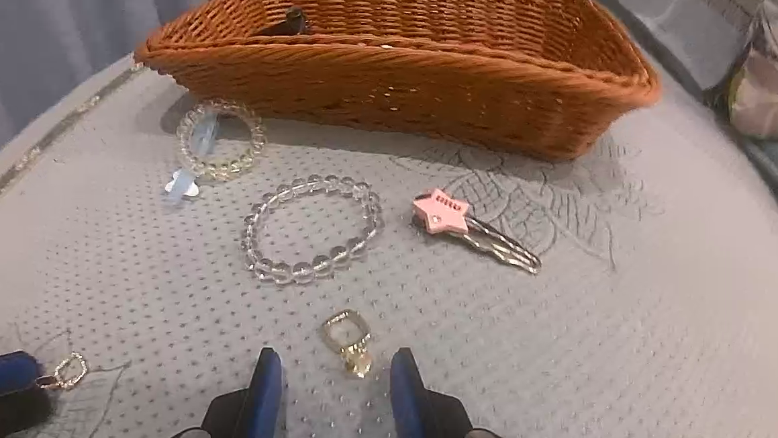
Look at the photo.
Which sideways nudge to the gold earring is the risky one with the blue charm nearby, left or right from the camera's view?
left
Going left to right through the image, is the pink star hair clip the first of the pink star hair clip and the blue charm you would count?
no
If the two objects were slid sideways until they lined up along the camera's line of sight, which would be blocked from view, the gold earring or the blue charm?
the blue charm
